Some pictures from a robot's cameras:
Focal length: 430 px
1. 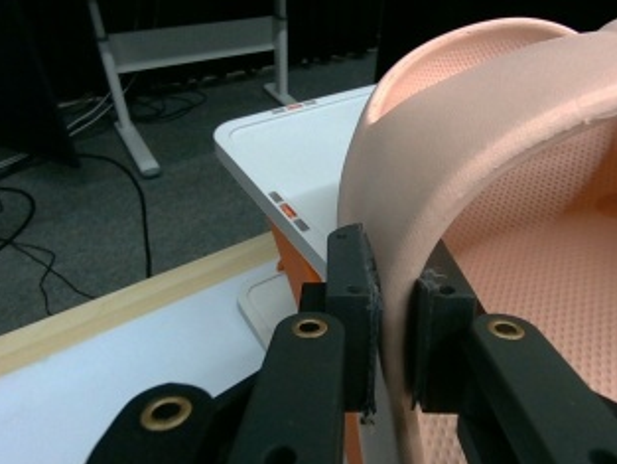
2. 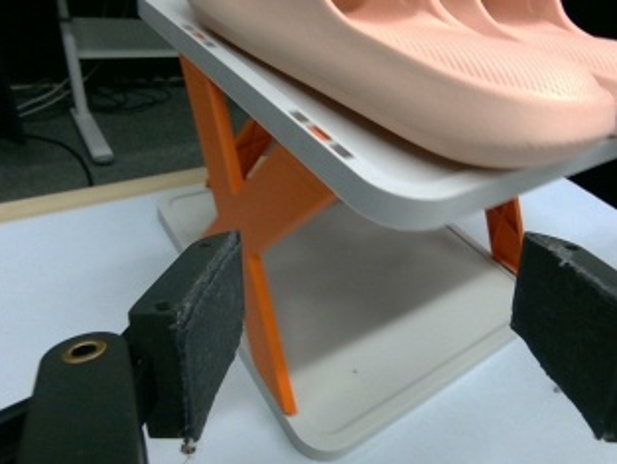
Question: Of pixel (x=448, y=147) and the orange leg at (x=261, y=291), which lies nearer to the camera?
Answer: pixel (x=448, y=147)

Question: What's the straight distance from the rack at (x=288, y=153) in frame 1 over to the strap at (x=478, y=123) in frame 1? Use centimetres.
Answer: 18.9 cm

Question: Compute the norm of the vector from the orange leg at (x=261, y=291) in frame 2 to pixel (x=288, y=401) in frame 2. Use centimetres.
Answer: 6.4 cm

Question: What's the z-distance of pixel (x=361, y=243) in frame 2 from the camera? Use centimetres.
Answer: 36.1 cm

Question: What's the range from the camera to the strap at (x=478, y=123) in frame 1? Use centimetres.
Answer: 8.0 cm

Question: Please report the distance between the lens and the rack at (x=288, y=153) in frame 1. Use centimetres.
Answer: 26.2 cm

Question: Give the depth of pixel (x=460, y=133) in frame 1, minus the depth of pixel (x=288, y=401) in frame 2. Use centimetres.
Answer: -15.3 cm

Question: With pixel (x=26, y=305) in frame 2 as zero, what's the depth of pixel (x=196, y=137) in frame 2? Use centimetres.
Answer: 155.2 cm

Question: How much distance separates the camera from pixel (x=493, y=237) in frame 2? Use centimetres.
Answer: 36.2 cm

